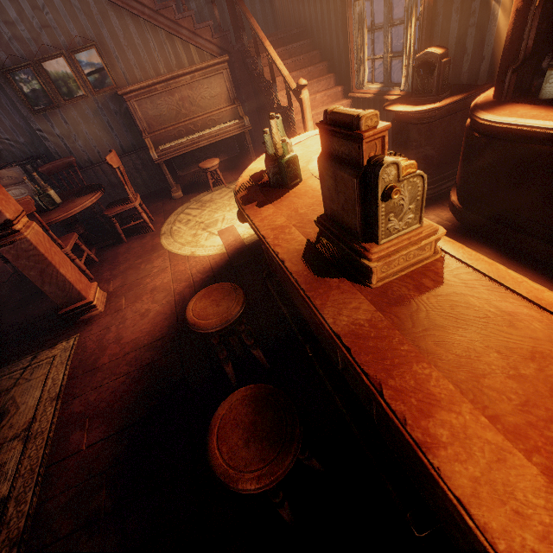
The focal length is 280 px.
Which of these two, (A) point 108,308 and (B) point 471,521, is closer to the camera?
(B) point 471,521

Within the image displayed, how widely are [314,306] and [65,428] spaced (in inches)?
91.5

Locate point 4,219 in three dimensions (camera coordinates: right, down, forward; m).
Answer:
(-2.38, -0.50, 2.43)

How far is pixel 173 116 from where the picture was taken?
201 inches

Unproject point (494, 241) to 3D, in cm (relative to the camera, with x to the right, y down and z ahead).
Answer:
(201, -32, 254)

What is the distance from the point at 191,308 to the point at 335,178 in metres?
1.18

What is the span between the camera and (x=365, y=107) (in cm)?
466

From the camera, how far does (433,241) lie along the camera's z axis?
117 cm

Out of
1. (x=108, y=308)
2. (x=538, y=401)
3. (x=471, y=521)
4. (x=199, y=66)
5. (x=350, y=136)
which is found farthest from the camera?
(x=199, y=66)

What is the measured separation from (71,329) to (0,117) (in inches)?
223

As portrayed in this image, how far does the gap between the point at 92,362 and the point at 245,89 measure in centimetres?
573

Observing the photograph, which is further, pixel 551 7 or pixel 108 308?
pixel 108 308

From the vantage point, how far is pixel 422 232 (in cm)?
113

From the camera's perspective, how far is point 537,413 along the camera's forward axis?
0.71 meters

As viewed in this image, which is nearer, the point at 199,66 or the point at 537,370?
the point at 537,370

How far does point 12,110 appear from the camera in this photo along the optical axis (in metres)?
5.63

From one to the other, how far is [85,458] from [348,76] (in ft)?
20.1

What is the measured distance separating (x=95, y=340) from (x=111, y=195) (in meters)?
4.24

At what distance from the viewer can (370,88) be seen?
4.38 meters

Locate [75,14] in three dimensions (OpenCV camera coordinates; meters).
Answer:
(-3.20, -4.17, 4.40)

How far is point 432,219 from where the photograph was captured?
3.00 meters

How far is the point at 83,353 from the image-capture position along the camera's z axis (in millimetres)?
2744

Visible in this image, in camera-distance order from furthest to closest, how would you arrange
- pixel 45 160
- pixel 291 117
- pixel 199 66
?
pixel 45 160 > pixel 199 66 > pixel 291 117
